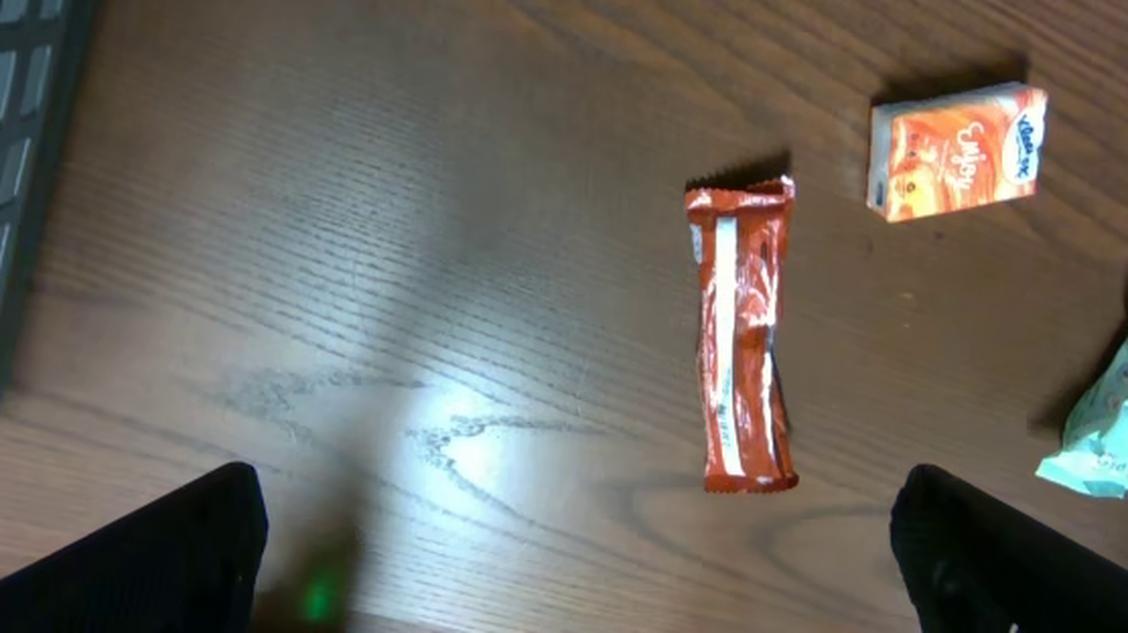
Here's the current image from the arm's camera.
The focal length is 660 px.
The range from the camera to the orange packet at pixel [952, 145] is 29.7 centimeters.
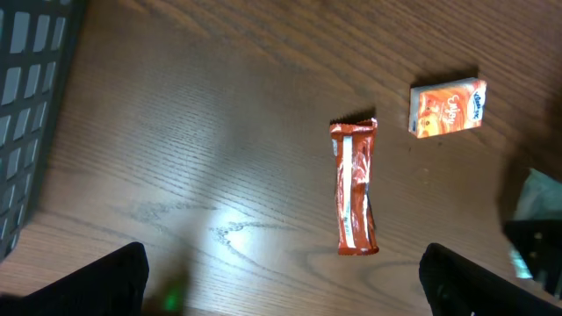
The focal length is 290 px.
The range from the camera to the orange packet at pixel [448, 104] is 29.7 centimeters.
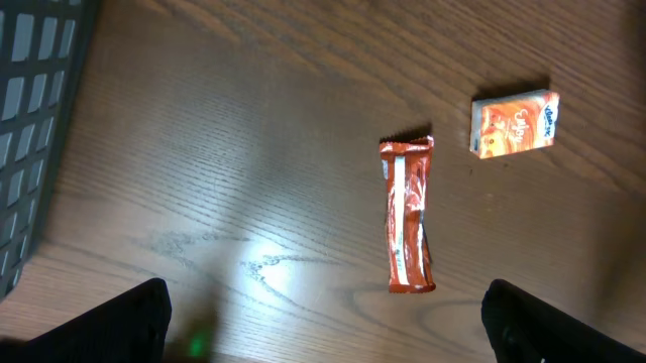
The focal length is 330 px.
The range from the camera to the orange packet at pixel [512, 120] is 29.6 centimeters.
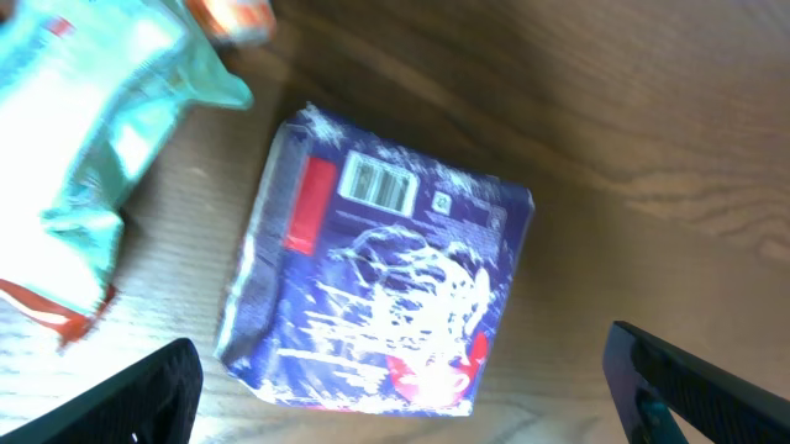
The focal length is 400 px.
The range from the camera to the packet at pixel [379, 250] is 16.7 centimeters.
